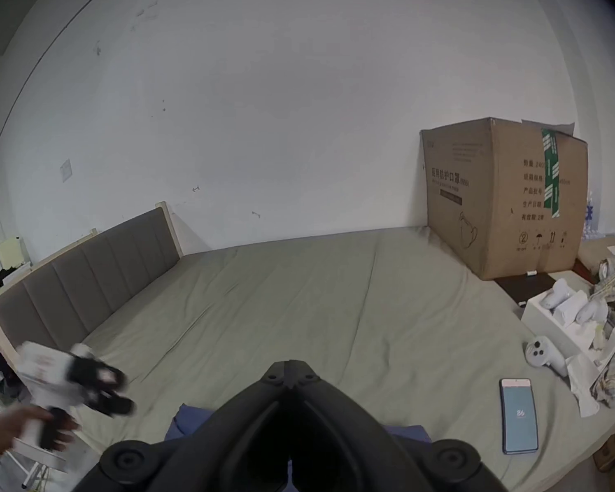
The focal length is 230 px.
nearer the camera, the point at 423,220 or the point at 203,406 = point at 203,406
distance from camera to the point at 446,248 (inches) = 34.1
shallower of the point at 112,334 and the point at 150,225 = point at 112,334
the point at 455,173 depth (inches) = 29.5
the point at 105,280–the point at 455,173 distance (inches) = 59.9
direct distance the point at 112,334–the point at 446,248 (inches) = 53.7
